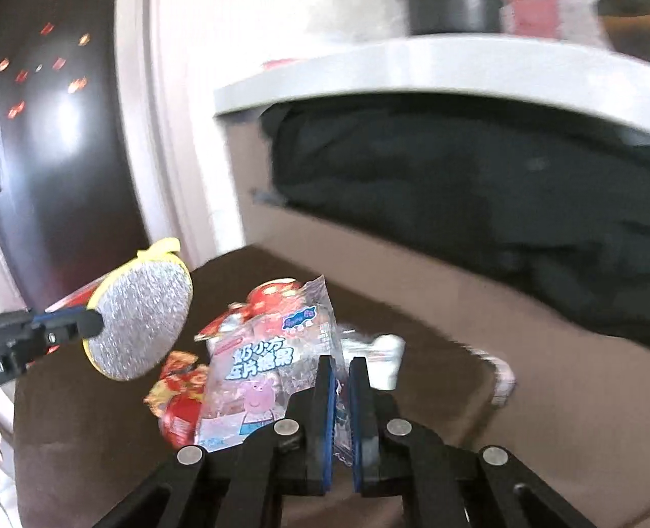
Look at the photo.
Prompt: Locate any red packets with one point.
Response: <182, 398>

